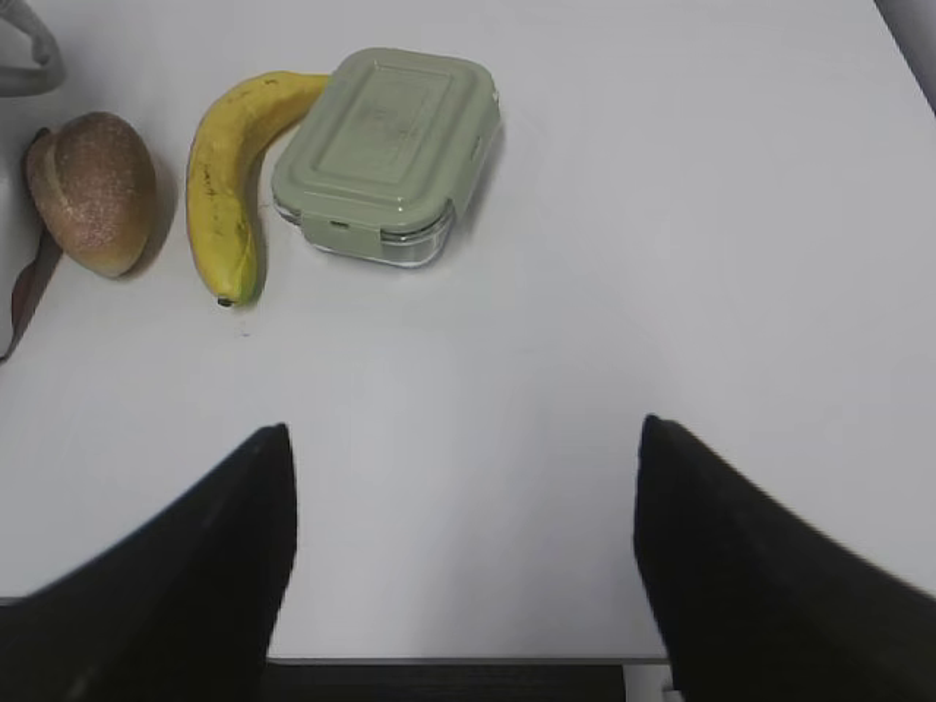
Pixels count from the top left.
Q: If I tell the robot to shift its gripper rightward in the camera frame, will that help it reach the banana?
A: no
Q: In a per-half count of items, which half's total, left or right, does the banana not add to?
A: right
